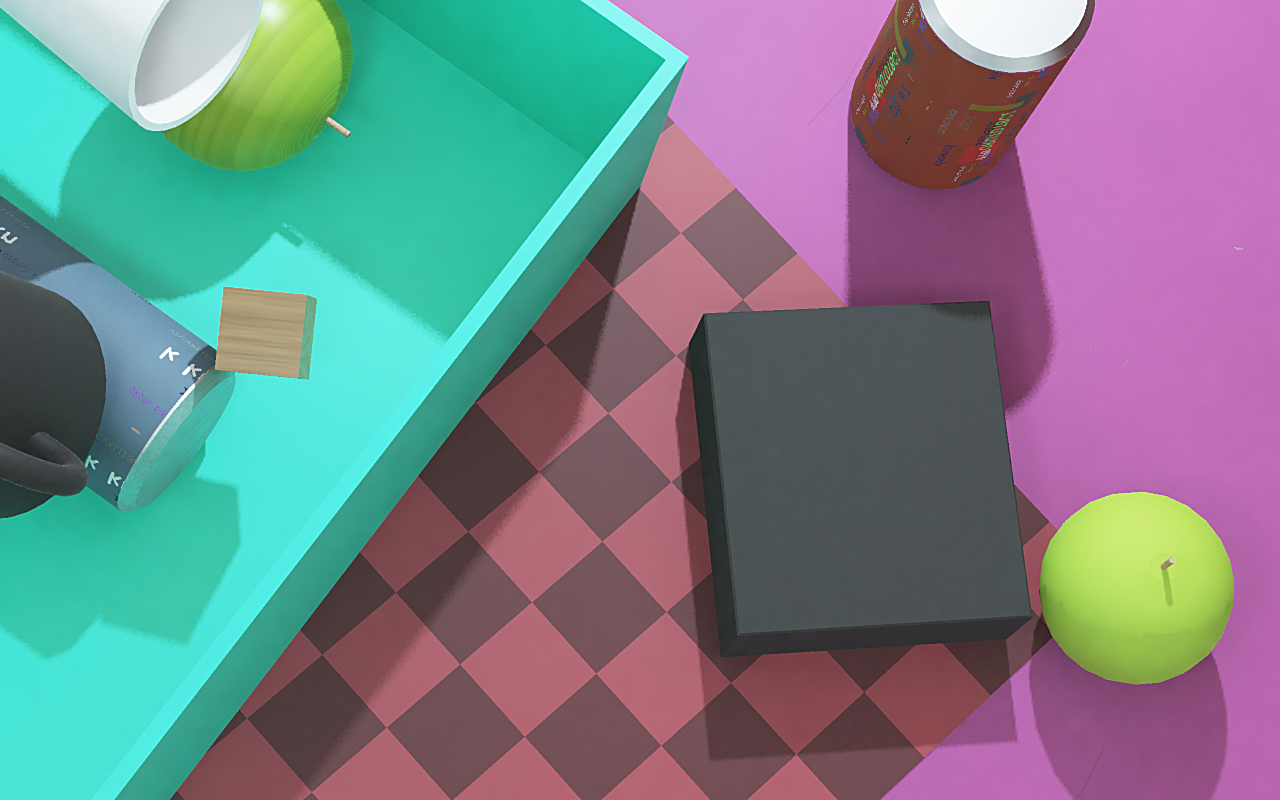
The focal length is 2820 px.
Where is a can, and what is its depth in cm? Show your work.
Position in the image: (959, 83)
Endpoints: (888, 17), (1030, 114)
Size in the image = √((1030 − 888)² + (114 − 17)²) = 172 px
True size ≈ 6.4 cm
Depth = focal length × true size / size in the image = 2820 × 6.4 / 172 = 104.9 cm
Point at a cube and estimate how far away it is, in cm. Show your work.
Position in the image: (266, 333)
Endpoints: (219, 328), (312, 337)
Size in the image = √((312 − 219)² + (337 − 328)²) = 93 px
True size ≈ 3.2 cm
Depth = focal length × true size / size in the image = 2820 × 3.2 / 93 = 97.0 cm
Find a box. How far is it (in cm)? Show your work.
Position in the image: (857, 478)
Endpoints: (842, 307), (877, 646)
Size in the image = √((877 − 842)² + (646 − 307)²) = 341 px
True size ≈ 12.7 cm
Depth = focal length × true size / size in the image = 2820 × 12.7 / 341 = 105.0 cm
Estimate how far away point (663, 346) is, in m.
1.08
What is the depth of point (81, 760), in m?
1.00
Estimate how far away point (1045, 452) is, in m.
1.09
